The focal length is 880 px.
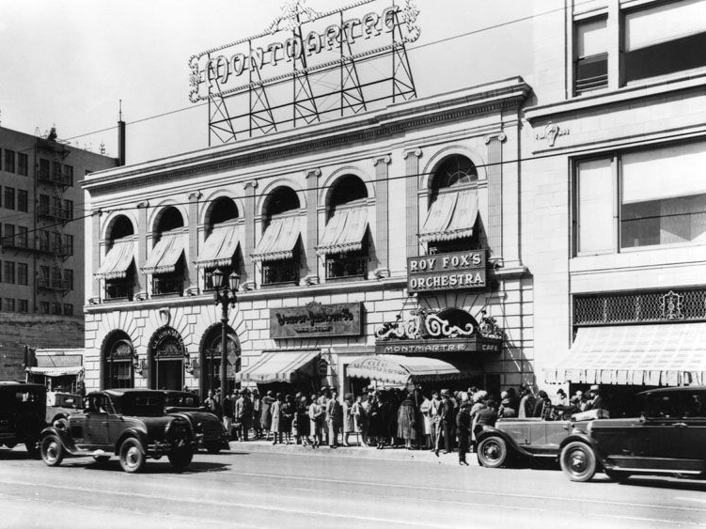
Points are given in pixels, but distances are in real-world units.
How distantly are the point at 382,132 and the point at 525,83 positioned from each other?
603 cm

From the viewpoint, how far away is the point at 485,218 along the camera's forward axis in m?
29.6

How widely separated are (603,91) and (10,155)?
53.8 meters

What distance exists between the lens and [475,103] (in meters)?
29.6

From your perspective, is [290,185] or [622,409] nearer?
[622,409]

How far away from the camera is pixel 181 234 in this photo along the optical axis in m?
38.8

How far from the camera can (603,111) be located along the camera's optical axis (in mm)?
26842

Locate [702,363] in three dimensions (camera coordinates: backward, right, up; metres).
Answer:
(-23.67, 9.39, -2.65)

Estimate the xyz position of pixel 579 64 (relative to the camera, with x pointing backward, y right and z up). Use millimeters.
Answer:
(-27980, 7202, 6365)

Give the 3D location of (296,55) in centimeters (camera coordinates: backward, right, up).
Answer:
(-3583, -230, 851)

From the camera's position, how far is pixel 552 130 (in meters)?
27.9

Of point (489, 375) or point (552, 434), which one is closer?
point (552, 434)

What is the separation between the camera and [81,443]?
2040 centimetres

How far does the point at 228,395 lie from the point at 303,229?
25.4 ft

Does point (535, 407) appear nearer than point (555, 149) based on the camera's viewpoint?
Yes

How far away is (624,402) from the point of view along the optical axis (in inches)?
1026

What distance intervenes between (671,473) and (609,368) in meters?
8.27

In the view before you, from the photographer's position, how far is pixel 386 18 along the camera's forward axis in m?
33.3

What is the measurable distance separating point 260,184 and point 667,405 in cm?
2240

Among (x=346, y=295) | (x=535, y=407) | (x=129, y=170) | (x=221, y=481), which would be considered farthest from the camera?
(x=129, y=170)

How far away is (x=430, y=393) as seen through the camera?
29438 mm

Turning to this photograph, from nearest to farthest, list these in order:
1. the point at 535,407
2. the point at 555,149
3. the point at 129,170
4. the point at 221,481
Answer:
1. the point at 221,481
2. the point at 535,407
3. the point at 555,149
4. the point at 129,170

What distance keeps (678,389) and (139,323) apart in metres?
28.0
